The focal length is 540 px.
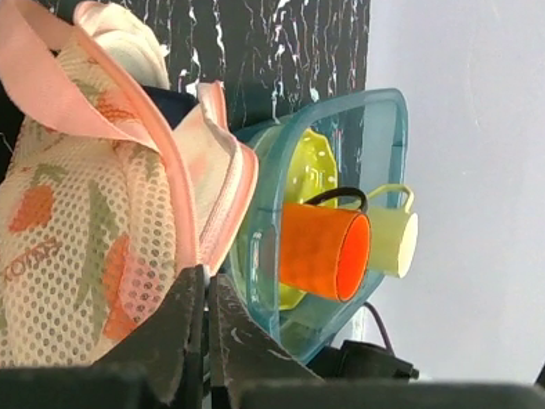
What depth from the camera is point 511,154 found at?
0.789 m

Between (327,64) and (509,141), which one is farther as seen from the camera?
(509,141)

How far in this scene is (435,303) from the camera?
89.8 centimetres

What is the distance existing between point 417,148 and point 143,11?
562mm

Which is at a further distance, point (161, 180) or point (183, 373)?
point (161, 180)

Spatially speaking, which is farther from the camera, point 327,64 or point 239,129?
point 327,64

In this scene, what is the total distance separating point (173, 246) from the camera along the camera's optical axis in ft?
0.534

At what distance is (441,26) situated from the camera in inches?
30.81

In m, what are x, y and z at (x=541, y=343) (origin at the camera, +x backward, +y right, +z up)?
(-0.840, 0.398, -0.208)

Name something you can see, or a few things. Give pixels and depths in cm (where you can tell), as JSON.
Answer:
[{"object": "bag", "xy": [69, 254], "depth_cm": 16.5}, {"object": "dark navy bra", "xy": [173, 104]}]

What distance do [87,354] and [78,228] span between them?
0.043 metres

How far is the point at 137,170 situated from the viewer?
0.177 metres

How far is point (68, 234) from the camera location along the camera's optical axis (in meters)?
0.170

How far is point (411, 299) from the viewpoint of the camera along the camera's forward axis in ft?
3.009

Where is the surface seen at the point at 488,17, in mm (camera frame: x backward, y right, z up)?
(-754, 288, 251)

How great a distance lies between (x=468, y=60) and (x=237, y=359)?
78.1 cm

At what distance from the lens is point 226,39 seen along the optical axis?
0.475 m

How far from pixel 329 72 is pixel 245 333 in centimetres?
62.2
